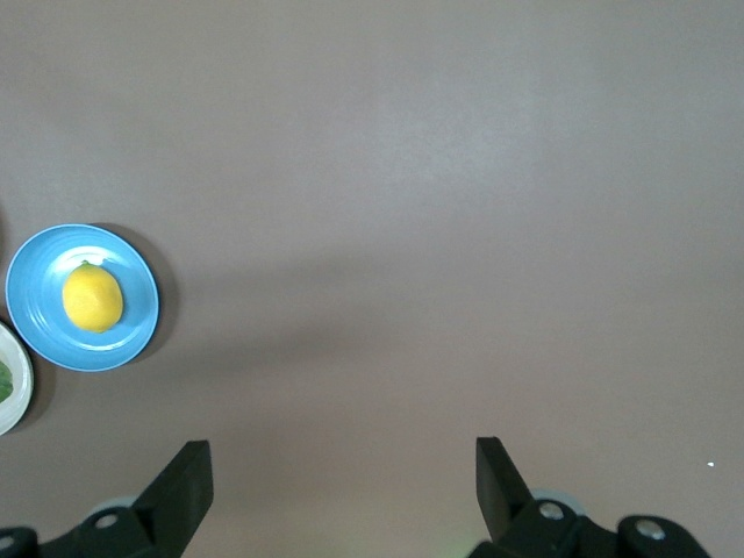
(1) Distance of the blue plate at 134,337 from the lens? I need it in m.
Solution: ~0.597 metres.
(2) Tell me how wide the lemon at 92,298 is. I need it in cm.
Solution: ~7.7 centimetres.
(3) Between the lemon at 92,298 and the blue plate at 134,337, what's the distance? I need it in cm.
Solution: ~8.2 centimetres.
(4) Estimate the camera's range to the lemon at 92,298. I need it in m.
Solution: ~0.538 metres.
